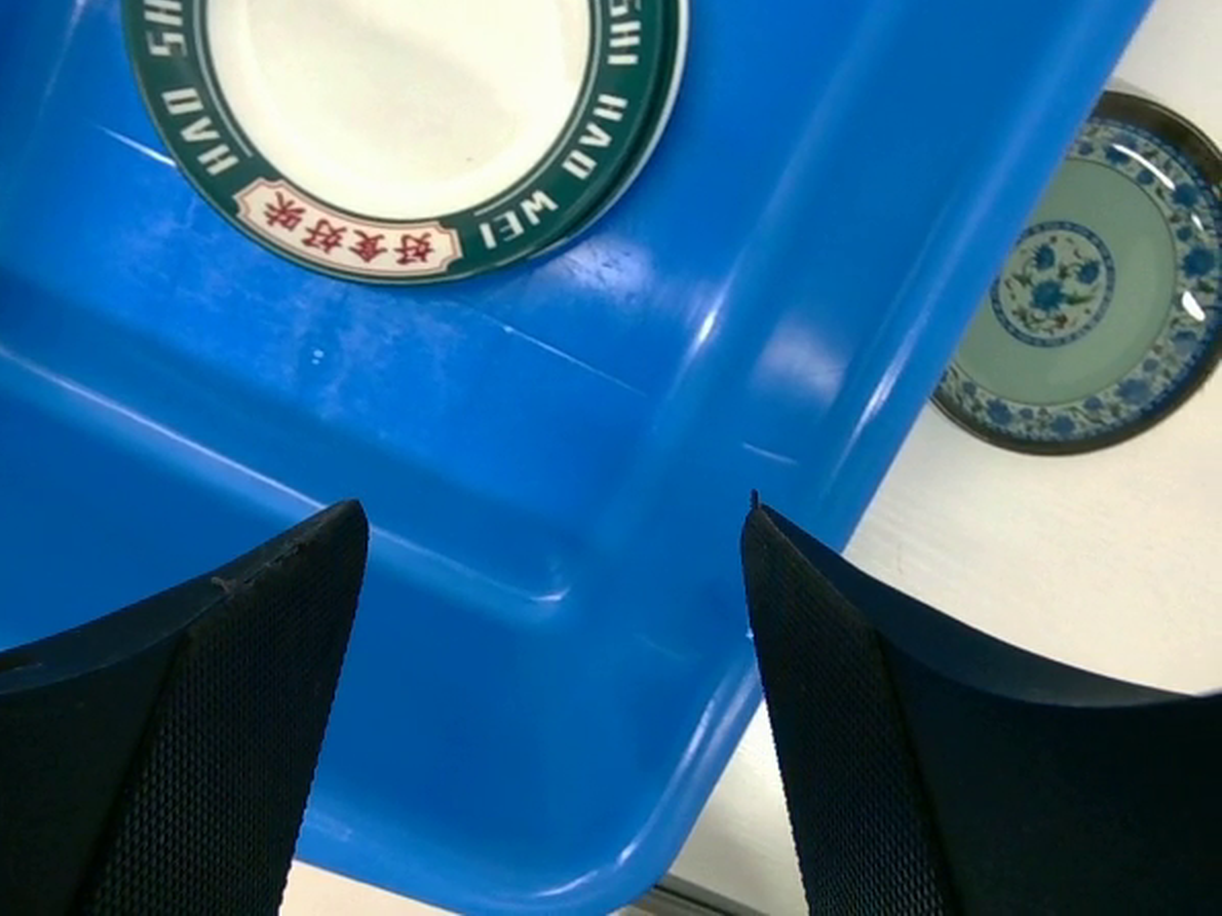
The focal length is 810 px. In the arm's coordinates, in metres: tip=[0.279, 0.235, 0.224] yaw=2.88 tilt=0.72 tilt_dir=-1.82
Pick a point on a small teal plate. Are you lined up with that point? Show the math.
Small teal plate: at (1085, 280)
Where the gripper would land if it went straight down: (579, 389)
Error right in the picture ≈ 0.219 m
Error up in the picture ≈ 0.047 m
Picture right, in the arm's axes = (cos(yaw), sin(yaw)) = (cos(2.88), sin(2.88)) = (-0.966, 0.259)
Picture up, in the arm's axes = (-sin(yaw), cos(yaw)) = (-0.259, -0.966)
Move = error right × picture right + error up × picture up = 0.219 × (-0.966, 0.259) + 0.047 × (-0.259, -0.966) = (-0.224, 0.011) m
New position = tip + move = (0.279, 0.235) + (-0.224, 0.011) = (0.055, 0.246) m
Distance to move = √((-0.224)² + 0.011²) = 0.224 m
Lined up (within 0.02 m)? 0.224 ≥ 0.02, so no
